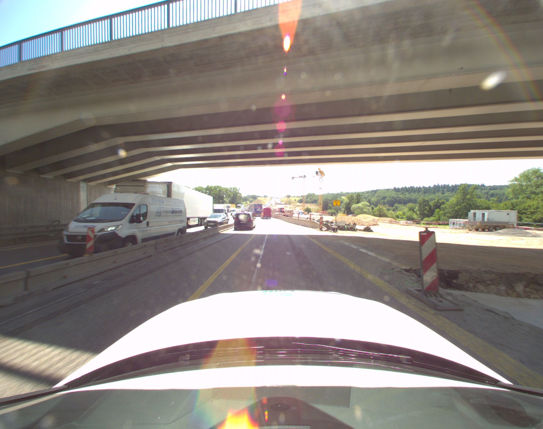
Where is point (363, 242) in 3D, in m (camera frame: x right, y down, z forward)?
(4.80, 1.55, 11.02)

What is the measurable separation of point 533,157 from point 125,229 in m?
23.2

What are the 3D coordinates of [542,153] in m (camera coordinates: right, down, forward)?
(17.32, -3.80, 13.16)

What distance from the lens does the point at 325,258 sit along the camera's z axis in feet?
22.5

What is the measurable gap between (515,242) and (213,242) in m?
20.5

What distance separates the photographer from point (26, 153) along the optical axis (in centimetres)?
1345

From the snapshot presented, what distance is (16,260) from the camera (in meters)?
6.62

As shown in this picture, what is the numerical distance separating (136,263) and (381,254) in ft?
27.7

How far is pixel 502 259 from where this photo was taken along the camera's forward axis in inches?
297

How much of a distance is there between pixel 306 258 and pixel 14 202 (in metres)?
20.1

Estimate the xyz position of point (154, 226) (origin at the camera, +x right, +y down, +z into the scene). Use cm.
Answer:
(-541, 60, 911)

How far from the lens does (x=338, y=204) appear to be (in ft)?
55.6

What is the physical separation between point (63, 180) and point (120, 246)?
1604cm

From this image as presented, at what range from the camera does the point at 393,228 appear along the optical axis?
3011cm

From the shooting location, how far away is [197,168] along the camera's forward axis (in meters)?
18.8

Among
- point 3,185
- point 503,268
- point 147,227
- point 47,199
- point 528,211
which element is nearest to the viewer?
point 503,268

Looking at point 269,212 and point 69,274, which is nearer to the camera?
point 69,274

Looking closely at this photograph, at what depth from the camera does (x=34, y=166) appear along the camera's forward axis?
44.1 ft

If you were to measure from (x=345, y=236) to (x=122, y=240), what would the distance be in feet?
39.6

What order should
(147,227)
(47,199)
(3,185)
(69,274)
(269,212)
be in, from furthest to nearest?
1. (269,212)
2. (47,199)
3. (3,185)
4. (147,227)
5. (69,274)

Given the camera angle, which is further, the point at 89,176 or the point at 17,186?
the point at 89,176

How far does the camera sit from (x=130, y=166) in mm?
16344
